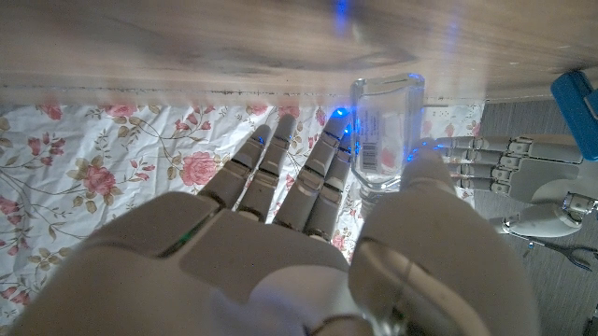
Q: Depth estimate for the spot at (328, 106), please. Give it in metres.
A: 0.609
Q: how far away is the spot at (165, 59) from the camera in this shot
Give it in metres.
A: 0.123
Q: how far away is the spot at (537, 170) from the camera in this shot
Give it in metres.
A: 0.278
Q: Give me the depth of the spot at (320, 119). Give it in metres.
A: 0.615
Q: How far back from the lens is the spot at (475, 67)? Give it in metres.
A: 0.165
Q: From the camera's viewpoint, is the spot at (452, 152) closer in than the spot at (56, 245)? Yes or no?
A: Yes.
Q: how far between the spot at (537, 170) and the spot at (452, 152)
Give it in metres.
A: 0.098
Q: What's the spatial distance between the spot at (320, 119) and the spot at (475, 67)? Give it in metres.
A: 0.463
